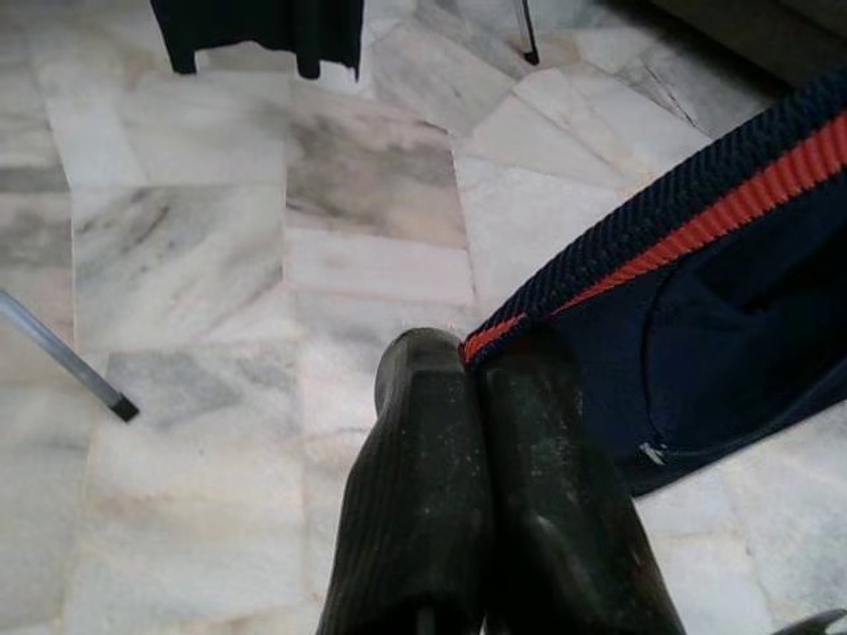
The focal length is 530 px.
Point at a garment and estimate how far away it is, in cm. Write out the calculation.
Position in the image: (319, 29)
Edges: (164, 39), (360, 39)
Apparent size = 360 - 164 = 196 px
Physical size ≈ 30.2 cm
Distance from the camera = focal length · physical size / apparent size = 530 · 30.2 / 196 = 81.7 cm
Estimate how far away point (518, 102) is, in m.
1.14
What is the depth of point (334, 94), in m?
1.07
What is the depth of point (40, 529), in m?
0.64
